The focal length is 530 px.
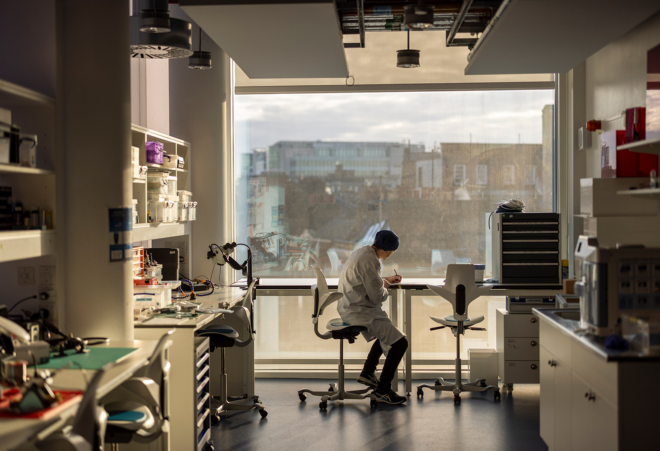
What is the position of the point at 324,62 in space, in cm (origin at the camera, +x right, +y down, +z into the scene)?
(-4, -125, 404)

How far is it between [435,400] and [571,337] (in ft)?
6.52

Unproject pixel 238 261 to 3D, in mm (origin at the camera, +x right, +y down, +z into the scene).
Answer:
(-955, 380, 5539)

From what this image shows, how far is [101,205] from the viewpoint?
2.95m

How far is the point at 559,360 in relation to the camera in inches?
119

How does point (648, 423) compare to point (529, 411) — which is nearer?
point (648, 423)

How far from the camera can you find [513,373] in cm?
469

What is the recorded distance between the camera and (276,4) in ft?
9.25

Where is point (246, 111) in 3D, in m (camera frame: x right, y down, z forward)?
(-0.87, -1.19, 5.50)

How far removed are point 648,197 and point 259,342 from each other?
3703mm

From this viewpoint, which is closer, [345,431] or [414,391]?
[345,431]

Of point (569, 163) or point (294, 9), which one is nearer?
point (294, 9)

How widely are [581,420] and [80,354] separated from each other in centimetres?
256

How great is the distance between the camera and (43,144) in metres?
2.87

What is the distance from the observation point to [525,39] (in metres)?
3.53

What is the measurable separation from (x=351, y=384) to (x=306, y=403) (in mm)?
668

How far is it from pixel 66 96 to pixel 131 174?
538 mm

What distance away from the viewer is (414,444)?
360 centimetres

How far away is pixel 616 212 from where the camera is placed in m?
3.68

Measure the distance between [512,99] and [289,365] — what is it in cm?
352

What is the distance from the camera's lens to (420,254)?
17.9 ft

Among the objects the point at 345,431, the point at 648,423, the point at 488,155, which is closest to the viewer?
the point at 648,423

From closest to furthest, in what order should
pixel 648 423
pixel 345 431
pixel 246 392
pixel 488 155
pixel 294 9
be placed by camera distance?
pixel 648 423 → pixel 294 9 → pixel 345 431 → pixel 246 392 → pixel 488 155
